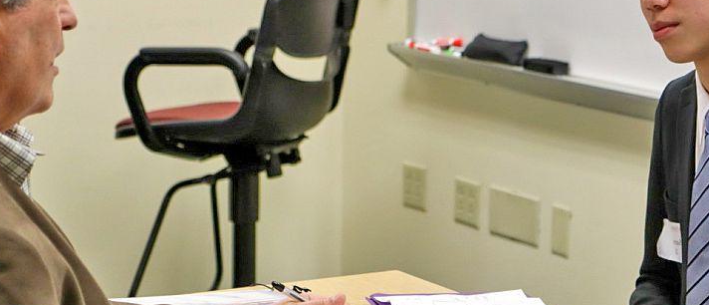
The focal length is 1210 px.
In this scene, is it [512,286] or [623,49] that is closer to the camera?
[623,49]

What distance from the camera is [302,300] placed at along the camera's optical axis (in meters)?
1.64

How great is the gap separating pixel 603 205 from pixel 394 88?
96 centimetres

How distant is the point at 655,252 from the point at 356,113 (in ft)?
7.07

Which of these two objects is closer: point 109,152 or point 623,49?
point 623,49

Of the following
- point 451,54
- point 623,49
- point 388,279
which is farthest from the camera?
point 451,54

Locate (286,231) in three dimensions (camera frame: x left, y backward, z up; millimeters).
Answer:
(229, -4100, -267)

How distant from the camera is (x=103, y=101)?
12.1 feet

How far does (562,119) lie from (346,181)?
1.13m

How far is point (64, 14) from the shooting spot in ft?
4.02

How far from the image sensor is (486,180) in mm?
3478

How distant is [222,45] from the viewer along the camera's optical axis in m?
3.85

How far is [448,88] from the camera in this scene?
11.8 ft

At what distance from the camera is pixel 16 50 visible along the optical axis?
3.69ft

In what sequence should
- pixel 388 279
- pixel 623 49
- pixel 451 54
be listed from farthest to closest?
pixel 451 54 > pixel 623 49 > pixel 388 279

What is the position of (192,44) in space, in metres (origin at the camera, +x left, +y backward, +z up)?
(0.50, -3.79, 0.34)

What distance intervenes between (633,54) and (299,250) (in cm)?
162

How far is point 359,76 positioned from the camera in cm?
397

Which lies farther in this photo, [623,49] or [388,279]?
[623,49]

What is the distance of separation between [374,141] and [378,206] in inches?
8.6

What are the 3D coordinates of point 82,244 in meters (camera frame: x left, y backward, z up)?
(0.83, -3.73, -0.28)

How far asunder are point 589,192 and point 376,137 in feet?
3.25

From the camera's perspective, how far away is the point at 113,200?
3.76m
